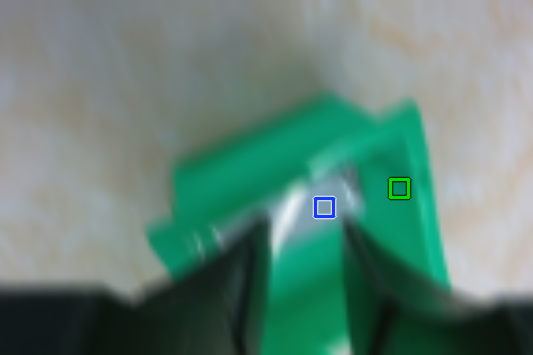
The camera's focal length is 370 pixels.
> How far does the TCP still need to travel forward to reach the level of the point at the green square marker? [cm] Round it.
I'd say 3 cm.
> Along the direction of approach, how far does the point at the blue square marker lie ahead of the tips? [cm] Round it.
Something like 5 cm.
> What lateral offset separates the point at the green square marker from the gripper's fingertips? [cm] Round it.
About 5 cm to the right.
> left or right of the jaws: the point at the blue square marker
Should be right.
